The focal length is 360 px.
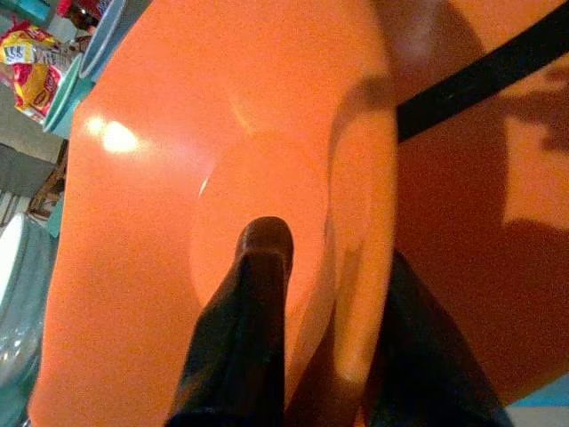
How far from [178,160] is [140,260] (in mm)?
60

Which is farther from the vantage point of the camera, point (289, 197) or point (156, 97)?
point (156, 97)

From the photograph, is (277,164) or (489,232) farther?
(277,164)

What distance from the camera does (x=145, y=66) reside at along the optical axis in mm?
181

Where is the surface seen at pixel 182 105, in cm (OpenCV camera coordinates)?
(-5.1, -5.3, 18.0)

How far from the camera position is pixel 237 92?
0.162 m

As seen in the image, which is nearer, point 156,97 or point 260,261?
point 260,261

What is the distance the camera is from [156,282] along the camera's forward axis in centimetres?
19.7

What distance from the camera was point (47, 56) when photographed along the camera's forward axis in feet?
1.447

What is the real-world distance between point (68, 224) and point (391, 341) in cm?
20.1

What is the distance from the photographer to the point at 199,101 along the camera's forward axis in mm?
176

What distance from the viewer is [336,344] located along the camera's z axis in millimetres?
61

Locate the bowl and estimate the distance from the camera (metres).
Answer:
(204, 170), 0.187 metres

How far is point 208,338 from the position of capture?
0.205 ft

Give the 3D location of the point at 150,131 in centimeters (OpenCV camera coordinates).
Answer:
(-7.2, -4.2, 19.3)

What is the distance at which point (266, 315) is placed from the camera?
0.205 feet

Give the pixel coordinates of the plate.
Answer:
(470, 231)

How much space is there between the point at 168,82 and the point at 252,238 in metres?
0.119
